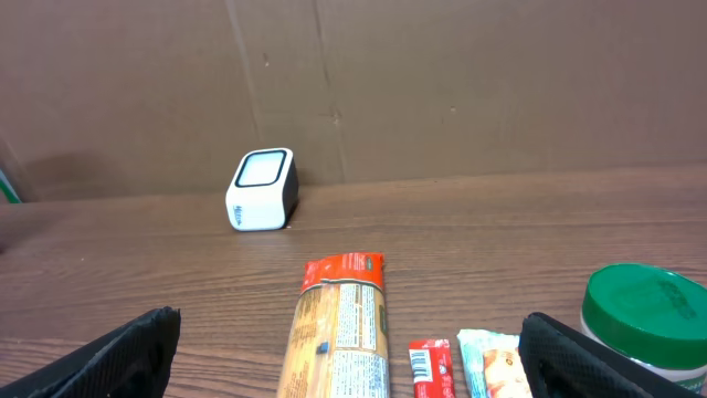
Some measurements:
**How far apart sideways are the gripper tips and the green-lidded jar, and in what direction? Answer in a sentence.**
I'd say 17.4 centimeters to the right.

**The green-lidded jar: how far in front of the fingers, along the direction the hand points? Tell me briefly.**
Looks like 9.4 centimeters.

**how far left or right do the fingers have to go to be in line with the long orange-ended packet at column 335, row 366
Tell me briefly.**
Approximately 1.2 centimeters to the left.

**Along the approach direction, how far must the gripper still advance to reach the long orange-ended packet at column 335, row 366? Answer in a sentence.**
The long orange-ended packet at column 335, row 366 is 11.6 centimeters ahead.

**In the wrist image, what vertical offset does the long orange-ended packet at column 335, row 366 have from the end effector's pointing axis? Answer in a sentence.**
It's 15.2 centimeters down.

